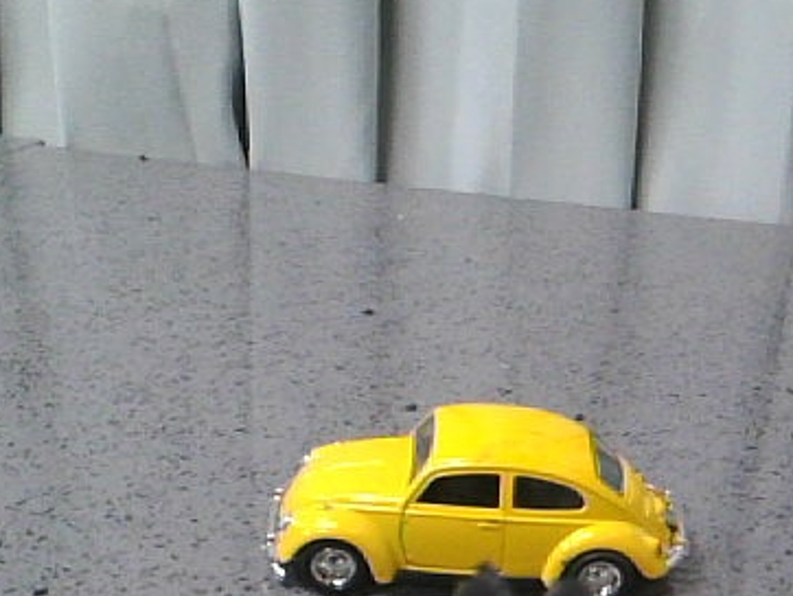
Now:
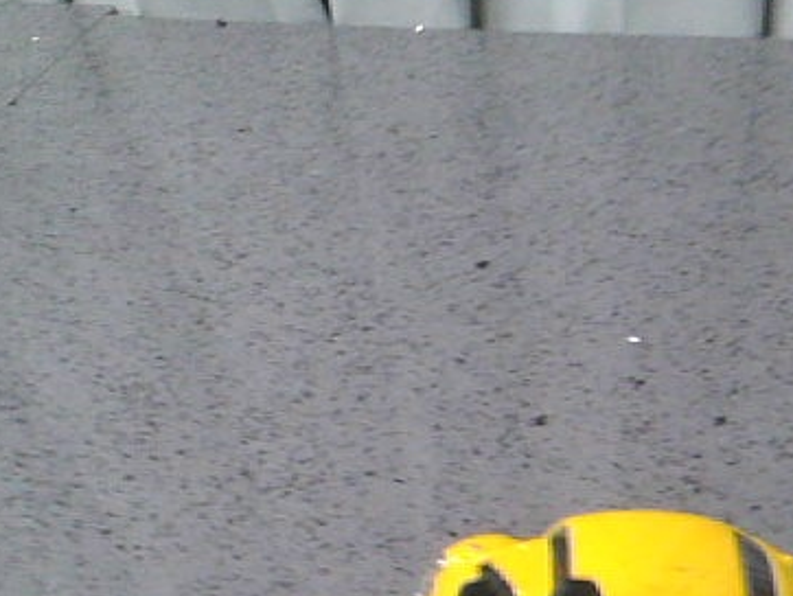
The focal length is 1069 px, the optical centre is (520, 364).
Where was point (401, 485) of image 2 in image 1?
[271, 439]
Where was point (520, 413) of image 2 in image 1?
[393, 402]
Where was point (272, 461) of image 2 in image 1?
[142, 416]
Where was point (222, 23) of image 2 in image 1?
[144, 158]
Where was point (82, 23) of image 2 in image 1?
[8, 146]
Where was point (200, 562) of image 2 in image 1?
[55, 475]
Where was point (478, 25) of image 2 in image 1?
[382, 181]
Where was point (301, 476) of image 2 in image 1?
[170, 427]
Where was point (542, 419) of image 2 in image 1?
[413, 407]
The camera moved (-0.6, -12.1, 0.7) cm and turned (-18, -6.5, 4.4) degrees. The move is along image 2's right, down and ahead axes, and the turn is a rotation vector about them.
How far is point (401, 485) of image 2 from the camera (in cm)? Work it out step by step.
Same point in image 1: (271, 439)
Lens distortion: small
With the camera's turn undone = (271, 439) rotated by (18, 6.5, -4.4) degrees = (386, 114)
Parallax in y = 114 - 485 = -371 px
Pixels from centre = 114 - 364 = -250 px
Depth = (focal length × move down - pixels from centre × move ahead) / parallax = (1069 × (-12.1) - (-250) × 0.7) / (-371) = (-12934.9 - (-175)) / (-371) = -12759.9 / (-371) = 34.4 cm
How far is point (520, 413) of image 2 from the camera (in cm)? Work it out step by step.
Same point in image 1: (393, 402)
Lens distortion: small
With the camera's turn undone = (393, 402) rotated by (18, 6.5, -4.4) degrees = (503, 65)
Parallax in y = 65 - 413 = -348 px
Pixels from centre = 65 - 364 = -299 px
Depth = (focal length × move down - pixels from centre × move ahead) / parallax = (1069 × (-12.1) - (-299) × 0.7) / (-348) = (-12934.9 - (-209.3)) / (-348) = -12725.6 / (-348) = 36.6 cm
